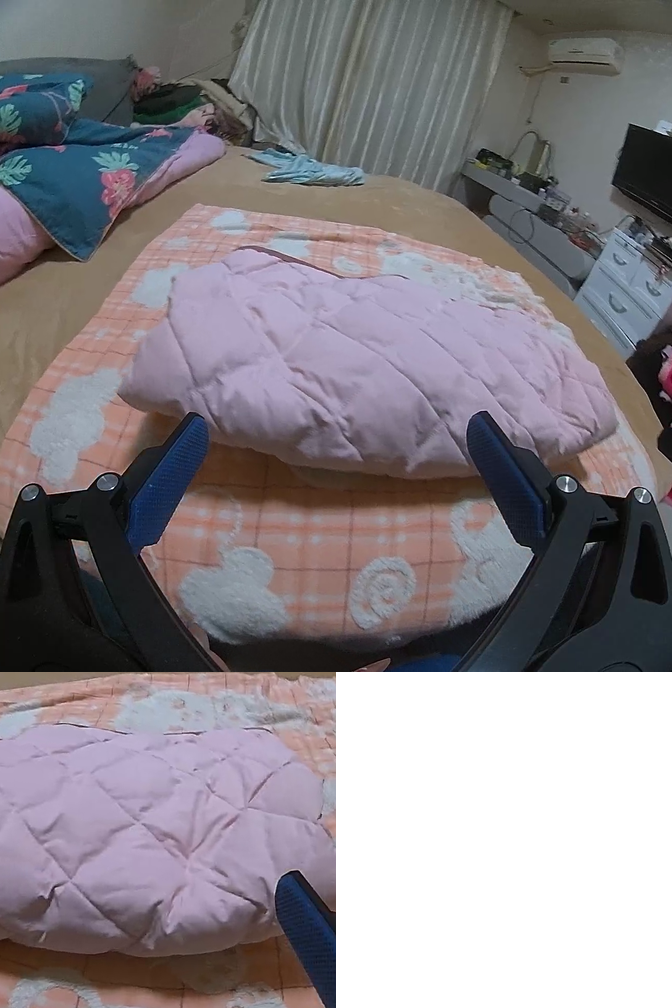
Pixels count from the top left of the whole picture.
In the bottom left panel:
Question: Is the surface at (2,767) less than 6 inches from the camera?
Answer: no

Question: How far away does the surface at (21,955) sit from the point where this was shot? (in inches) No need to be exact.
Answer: 12 inches

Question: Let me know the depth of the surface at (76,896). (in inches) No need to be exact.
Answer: 10 inches

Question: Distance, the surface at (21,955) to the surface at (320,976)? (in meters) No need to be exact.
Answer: 0.28 meters

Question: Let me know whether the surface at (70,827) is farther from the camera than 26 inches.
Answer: no

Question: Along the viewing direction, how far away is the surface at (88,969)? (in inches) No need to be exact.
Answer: 12 inches

